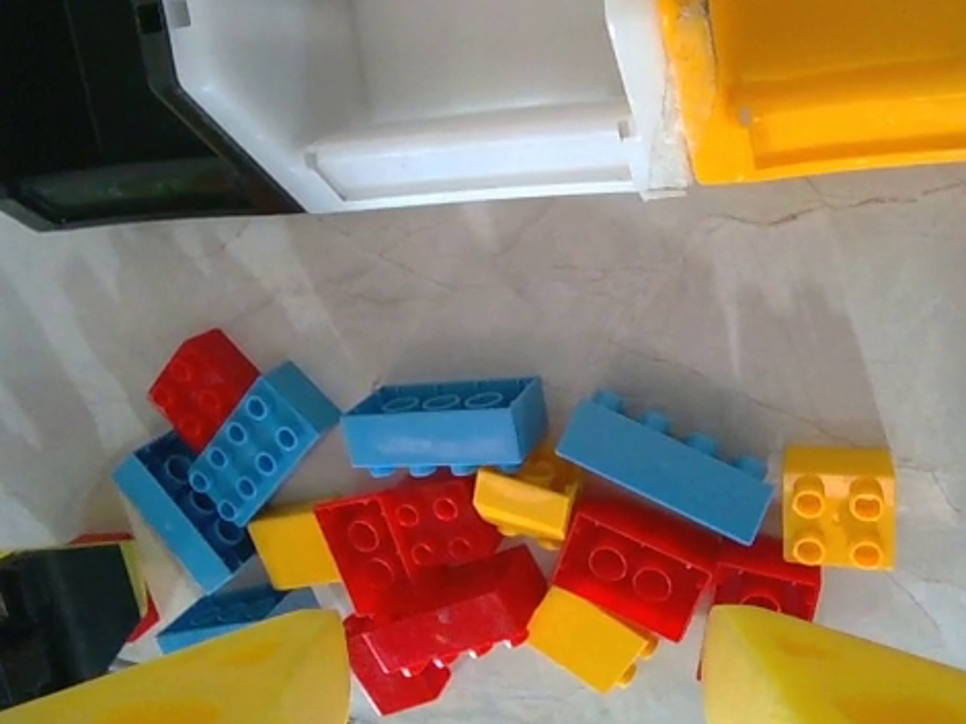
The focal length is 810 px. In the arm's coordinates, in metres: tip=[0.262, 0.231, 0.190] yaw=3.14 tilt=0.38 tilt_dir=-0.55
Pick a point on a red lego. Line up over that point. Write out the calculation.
Red lego: pixel (638, 560)
Where the gripper would land: (699, 317)
Error right in the image ≈ -0.014 m
Error up in the image ≈ -0.080 m
Image right, in the arm's axes = (cos(yaw), sin(yaw)) = (cos(3.14), sin(3.14)) = (-1.000, 0.002)
Image up, in the arm's axes = (-sin(yaw), cos(yaw)) = (-0.002, -1.000)
Move = error right · image right + error up · image up = -0.014 · (-1.000, 0.002) + (-0.080) · (-0.002, -1.000) = (0.014, 0.080) m
Goal = tip + move = (0.262, 0.231) + (0.014, 0.080) = (0.276, 0.311) m
Length of the move = √(0.014² + 0.080²) = 0.081 m
Already lined up (within 0.02 m)? 0.081 ≥ 0.02, so no
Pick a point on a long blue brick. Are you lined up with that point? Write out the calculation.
Long blue brick: pixel (679, 476)
Where the gripper would land: (699, 317)
Error right in the image ≈ -0.001 m
Error up in the image ≈ -0.043 m
Image right, in the arm's axes = (cos(yaw), sin(yaw)) = (cos(3.14), sin(3.14)) = (-1.000, 0.002)
Image up, in the arm's axes = (-sin(yaw), cos(yaw)) = (-0.002, -1.000)
Move = error right · image right + error up · image up = -0.001 · (-1.000, 0.002) + (-0.043) · (-0.002, -1.000) = (0.001, 0.043) m
Goal = tip + move = (0.262, 0.231) + (0.001, 0.043) = (0.263, 0.274) m
Length of the move = √(0.001² + 0.043²) = 0.043 m
Lined up (within 0.02 m)? 0.043 ≥ 0.02, so no
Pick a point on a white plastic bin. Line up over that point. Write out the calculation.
White plastic bin: pixel (411, 42)
Where the gripper would land: (699, 317)
Error right in the image ≈ -0.093 m
Error up in the image ≈ 0.086 m
Image right, in the arm's axes = (cos(yaw), sin(yaw)) = (cos(3.14), sin(3.14)) = (-1.000, 0.002)
Image up, in the arm's axes = (-sin(yaw), cos(yaw)) = (-0.002, -1.000)
Move = error right · image right + error up · image up = -0.093 · (-1.000, 0.002) + 0.086 · (-0.002, -1.000) = (0.093, -0.086) m
Goal = tip + move = (0.262, 0.231) + (0.093, -0.086) = (0.355, 0.145) m
Length of the move = √(0.093² + (-0.086)²) = 0.127 m
Already lined up (within 0.02 m)? 0.127 ≥ 0.02, so no
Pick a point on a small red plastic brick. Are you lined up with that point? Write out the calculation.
Small red plastic brick: pixel (206, 376)
Where the gripper would land: (699, 317)
Error right in the image ≈ -0.183 m
Error up in the image ≈ -0.031 m
Image right, in the arm's axes = (cos(yaw), sin(yaw)) = (cos(3.14), sin(3.14)) = (-1.000, 0.002)
Image up, in the arm's axes = (-sin(yaw), cos(yaw)) = (-0.002, -1.000)
Move = error right · image right + error up · image up = -0.183 · (-1.000, 0.002) + (-0.031) · (-0.002, -1.000) = (0.183, 0.031) m
Goal = tip + move = (0.262, 0.231) + (0.183, 0.031) = (0.445, 0.262) m
Length of the move = √(0.183² + 0.031²) = 0.186 m
Lined up (within 0.02 m)? 0.186 ≥ 0.02, so no
